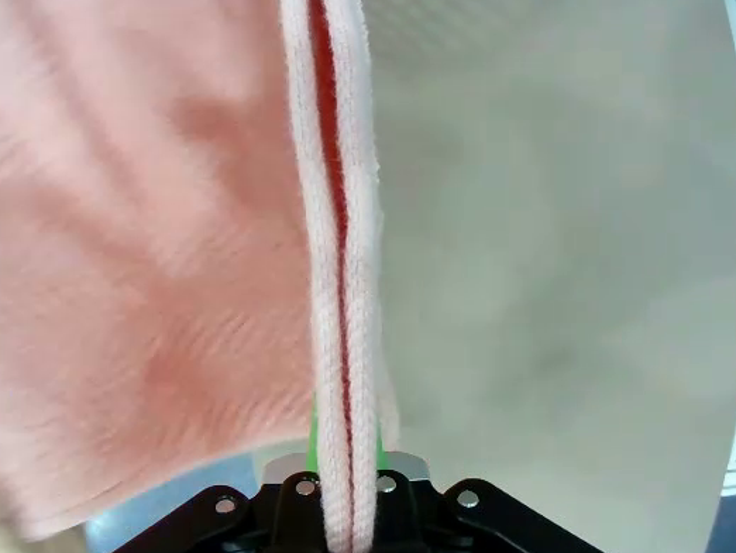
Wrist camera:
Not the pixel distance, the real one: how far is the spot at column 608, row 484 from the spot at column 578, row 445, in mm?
Approximately 69mm
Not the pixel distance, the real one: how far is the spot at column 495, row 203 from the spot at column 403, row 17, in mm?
Approximately 210mm
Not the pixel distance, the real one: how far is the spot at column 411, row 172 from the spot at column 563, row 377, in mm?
Approximately 264mm
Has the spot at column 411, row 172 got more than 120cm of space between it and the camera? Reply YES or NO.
NO
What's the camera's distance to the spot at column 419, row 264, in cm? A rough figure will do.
Approximately 52cm
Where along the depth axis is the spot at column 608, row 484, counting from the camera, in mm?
Approximately 512mm
